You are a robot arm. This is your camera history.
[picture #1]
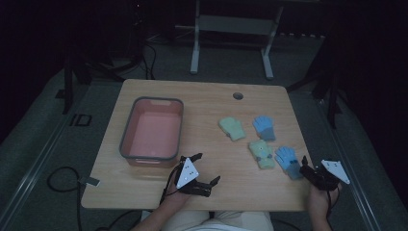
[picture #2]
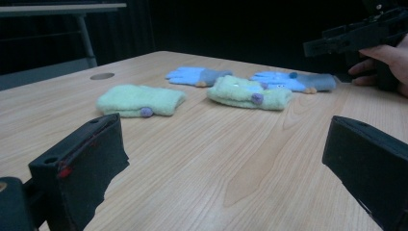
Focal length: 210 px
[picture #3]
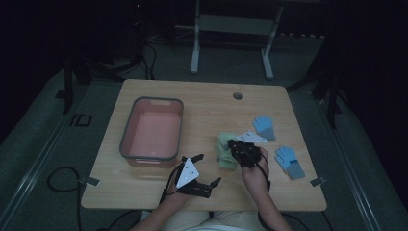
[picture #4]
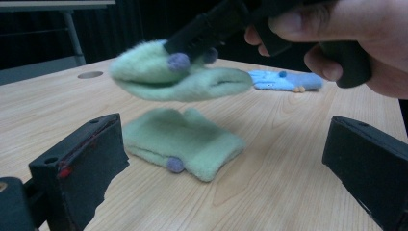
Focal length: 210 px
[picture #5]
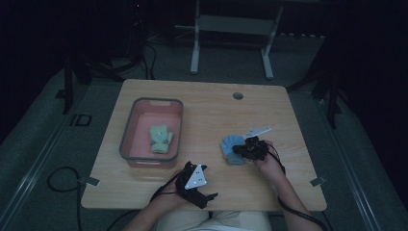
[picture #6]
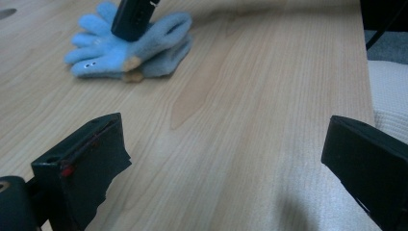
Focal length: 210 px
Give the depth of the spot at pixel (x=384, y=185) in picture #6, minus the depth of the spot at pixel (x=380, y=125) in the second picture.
-0.183 meters
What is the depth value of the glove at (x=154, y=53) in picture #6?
approx. 0.178 meters
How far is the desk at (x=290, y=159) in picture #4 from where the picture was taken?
approx. 0.200 meters
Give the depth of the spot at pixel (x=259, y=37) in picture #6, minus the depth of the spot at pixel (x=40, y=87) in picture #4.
-0.164 meters
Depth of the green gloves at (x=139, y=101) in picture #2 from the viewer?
approx. 0.282 meters
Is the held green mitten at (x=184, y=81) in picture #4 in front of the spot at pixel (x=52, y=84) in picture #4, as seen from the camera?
yes
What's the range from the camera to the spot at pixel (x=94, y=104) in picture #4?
approx. 0.312 meters
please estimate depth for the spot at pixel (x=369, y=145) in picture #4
approx. 0.066 meters
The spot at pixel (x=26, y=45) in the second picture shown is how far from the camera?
approx. 1.338 meters
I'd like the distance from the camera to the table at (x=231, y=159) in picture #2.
approx. 0.202 meters
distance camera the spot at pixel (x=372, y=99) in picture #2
approx. 0.309 meters
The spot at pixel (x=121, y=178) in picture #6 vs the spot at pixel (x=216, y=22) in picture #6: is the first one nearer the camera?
yes
